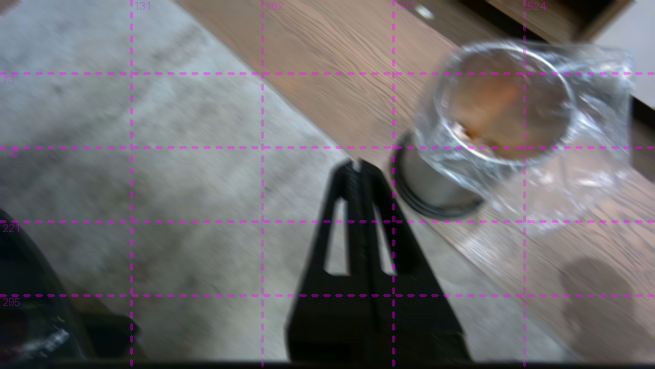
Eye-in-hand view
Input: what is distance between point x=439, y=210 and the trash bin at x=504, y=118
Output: About 9.0 in apart.
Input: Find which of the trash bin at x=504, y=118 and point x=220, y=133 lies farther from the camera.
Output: I'd go with point x=220, y=133.
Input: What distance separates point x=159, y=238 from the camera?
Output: It's 29.2 in away.
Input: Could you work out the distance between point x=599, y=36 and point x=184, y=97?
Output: Estimated: 36.4 in.
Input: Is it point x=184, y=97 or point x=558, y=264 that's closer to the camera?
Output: Going with point x=558, y=264.
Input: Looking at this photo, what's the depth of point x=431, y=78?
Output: I'd say 19.9 in.
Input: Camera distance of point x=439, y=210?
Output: 28.6 in or so.
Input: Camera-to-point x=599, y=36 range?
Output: 25.2 in.
